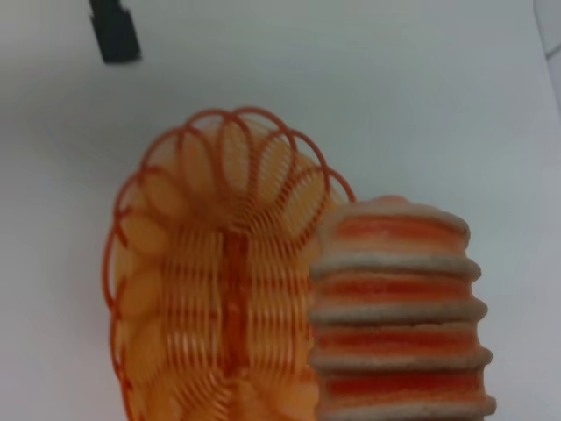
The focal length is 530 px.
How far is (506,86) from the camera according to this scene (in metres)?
0.41

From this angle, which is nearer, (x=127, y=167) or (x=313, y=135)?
(x=127, y=167)

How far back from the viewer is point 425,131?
375mm

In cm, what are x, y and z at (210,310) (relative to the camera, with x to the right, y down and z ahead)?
(-3.9, 5.2, 27.9)

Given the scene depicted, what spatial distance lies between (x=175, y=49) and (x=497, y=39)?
10.00 inches

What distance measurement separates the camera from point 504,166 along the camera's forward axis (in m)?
0.39

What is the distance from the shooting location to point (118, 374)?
0.23 m

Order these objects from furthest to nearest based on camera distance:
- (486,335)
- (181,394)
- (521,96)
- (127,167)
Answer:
1. (521,96)
2. (486,335)
3. (127,167)
4. (181,394)

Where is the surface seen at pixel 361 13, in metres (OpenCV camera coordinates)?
(0.055, -0.143, 0.386)

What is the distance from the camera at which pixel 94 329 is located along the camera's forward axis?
0.894 feet

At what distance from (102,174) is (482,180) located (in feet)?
0.83

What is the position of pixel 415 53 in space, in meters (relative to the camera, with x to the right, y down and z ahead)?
(0.095, -0.116, 0.392)

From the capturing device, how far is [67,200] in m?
0.29

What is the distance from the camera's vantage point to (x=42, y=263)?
27.4 cm

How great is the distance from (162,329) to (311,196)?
109 mm

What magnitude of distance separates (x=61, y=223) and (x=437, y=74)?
277 millimetres

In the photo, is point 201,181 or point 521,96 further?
point 521,96

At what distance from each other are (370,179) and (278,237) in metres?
0.08

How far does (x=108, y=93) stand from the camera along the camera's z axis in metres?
0.31

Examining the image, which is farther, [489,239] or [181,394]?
[489,239]

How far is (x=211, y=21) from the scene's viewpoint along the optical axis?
0.34 metres

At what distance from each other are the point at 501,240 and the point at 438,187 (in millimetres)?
57

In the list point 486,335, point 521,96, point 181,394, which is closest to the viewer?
point 181,394
